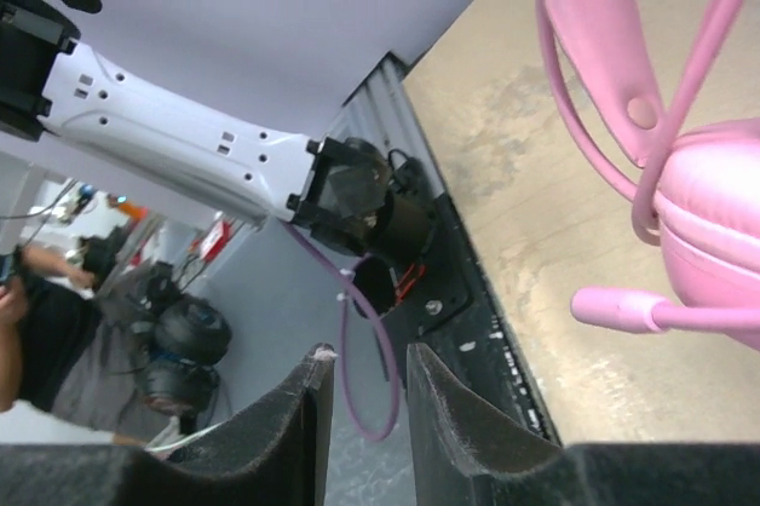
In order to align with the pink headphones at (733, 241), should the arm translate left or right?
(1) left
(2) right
(2)

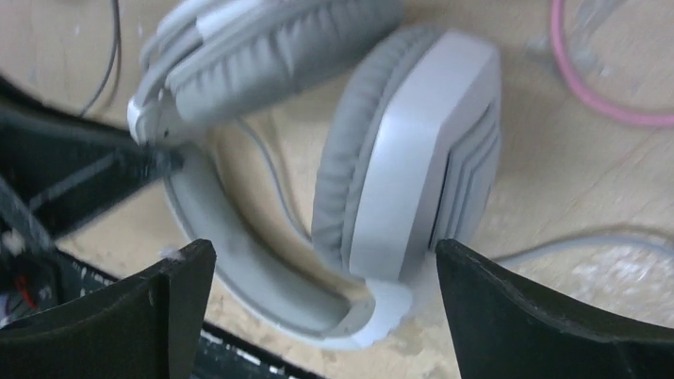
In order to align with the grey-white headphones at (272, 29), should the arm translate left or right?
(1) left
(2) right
(1)

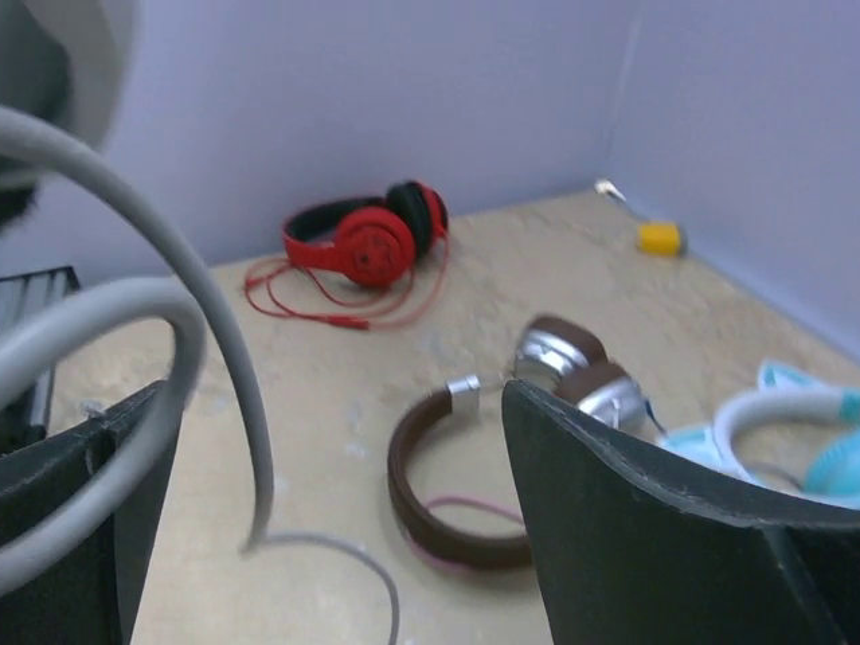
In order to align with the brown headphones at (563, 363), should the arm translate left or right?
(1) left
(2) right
(2)

